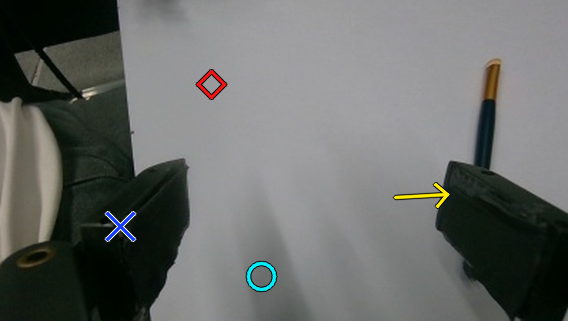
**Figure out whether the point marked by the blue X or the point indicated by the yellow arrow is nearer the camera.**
point marked by the blue X

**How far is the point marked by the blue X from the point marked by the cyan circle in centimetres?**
9.4

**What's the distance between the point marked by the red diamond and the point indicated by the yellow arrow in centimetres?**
18.7

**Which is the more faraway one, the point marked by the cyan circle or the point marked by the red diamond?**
point marked by the red diamond

